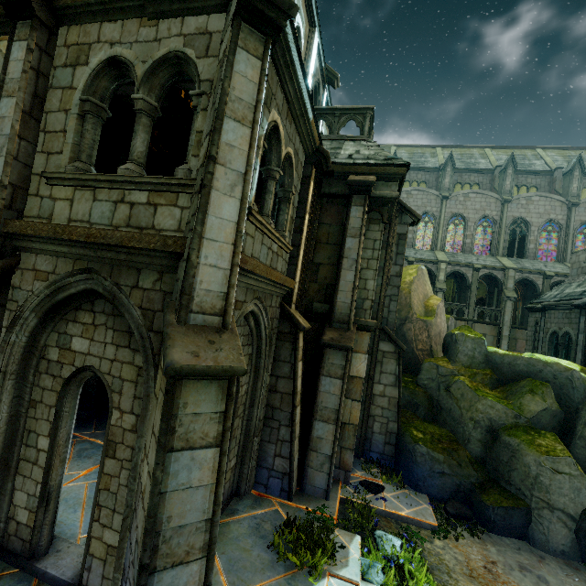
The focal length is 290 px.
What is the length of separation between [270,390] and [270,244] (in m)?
3.48

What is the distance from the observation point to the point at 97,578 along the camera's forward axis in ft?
13.0

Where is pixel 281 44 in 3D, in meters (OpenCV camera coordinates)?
(-0.17, -3.71, 4.38)

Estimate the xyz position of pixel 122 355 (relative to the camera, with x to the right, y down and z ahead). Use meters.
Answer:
(-2.42, 0.89, 4.15)

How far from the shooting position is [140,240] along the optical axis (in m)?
3.60

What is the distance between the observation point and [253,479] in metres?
6.76

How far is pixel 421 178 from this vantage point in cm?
3694

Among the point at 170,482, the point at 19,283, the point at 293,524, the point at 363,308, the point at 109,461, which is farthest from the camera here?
the point at 363,308

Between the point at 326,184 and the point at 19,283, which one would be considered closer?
the point at 19,283

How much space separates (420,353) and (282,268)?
26.0 ft

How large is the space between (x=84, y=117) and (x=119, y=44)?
1160 mm

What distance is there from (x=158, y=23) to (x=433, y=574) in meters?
10.2

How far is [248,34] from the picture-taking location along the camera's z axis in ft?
11.6

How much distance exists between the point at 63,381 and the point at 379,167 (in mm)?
8196

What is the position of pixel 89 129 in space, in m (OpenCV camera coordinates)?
(-3.06, -2.46, 4.40)

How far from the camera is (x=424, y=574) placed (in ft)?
16.9

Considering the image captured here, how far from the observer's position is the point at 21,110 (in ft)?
13.9

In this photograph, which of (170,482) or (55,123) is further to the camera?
(55,123)

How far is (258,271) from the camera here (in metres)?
4.67

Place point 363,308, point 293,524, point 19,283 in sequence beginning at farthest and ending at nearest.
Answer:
1. point 363,308
2. point 293,524
3. point 19,283

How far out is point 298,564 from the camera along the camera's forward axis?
489 cm

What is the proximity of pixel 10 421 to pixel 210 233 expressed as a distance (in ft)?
14.1

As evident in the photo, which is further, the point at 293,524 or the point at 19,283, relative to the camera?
the point at 293,524
